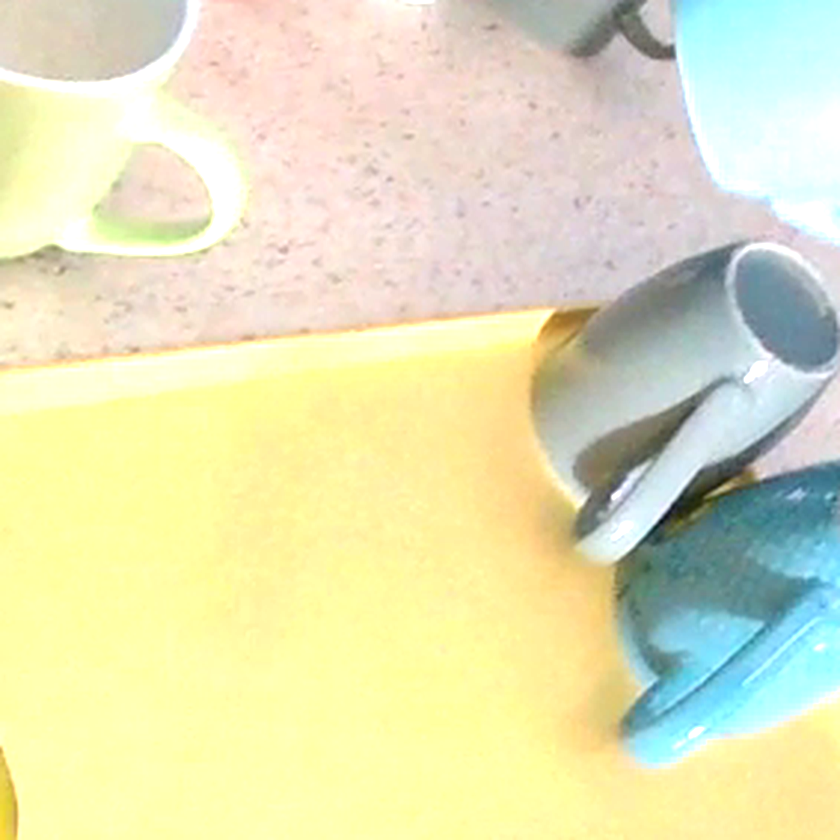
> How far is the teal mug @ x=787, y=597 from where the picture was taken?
35.4 cm or so.
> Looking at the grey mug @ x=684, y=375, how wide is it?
Close to 7.4 cm.
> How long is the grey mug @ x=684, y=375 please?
11.8 cm or so.
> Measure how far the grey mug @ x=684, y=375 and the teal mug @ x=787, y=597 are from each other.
Roughly 7.8 cm.
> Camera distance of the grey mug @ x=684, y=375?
Somewhere near 37.8 cm.
